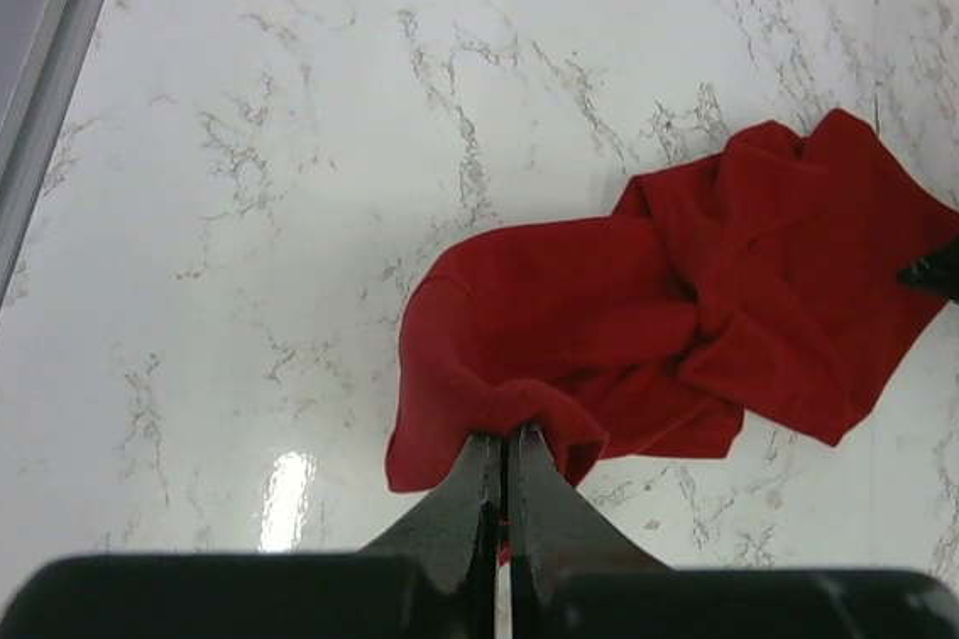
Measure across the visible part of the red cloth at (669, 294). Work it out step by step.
True size ≈ 19.7 cm
Edge pixels: (651, 172), (695, 458)
Size in the image = √((695 - 651)² + (458 - 172)²) = 289 px
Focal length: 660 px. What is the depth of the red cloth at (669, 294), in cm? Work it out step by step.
Depth = focal length · true size / size in the image = 660 · 19.7 / 289 = 45.0 cm
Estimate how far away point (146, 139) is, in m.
0.42
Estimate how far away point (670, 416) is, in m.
0.42
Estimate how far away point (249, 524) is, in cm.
39.1
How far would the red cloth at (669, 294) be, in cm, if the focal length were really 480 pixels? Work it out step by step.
Depth = focal length · true size / size in the image = 480 · 19.7 / 289 = 32.7 cm
